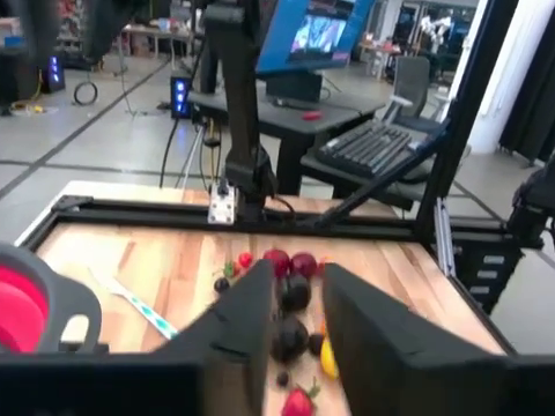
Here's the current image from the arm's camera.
> Tell me the distance from the viewpoint to the point at (517, 106). (in meters) No need to be exact. Digits only.
4.1
> Compared with the point at (44, 119), is the point at (396, 37) farther from the camera? (Y/N)
Y
> When you look at this picture and think about how far things are from the camera, which would you say is nearer, the point at (37, 99) or the point at (468, 180)?
point at (468, 180)
> So is the point at (145, 132) further from the camera than 4.7 meters, would you say? (Y/N)
N
> Check whether the distance from the camera to the point at (23, 89) is below 8.5 meters. (Y/N)
Y
> How much distance lies between the point at (23, 89) and the point at (44, 119), point to point in meters? No need to be exact. Digits only.
0.5
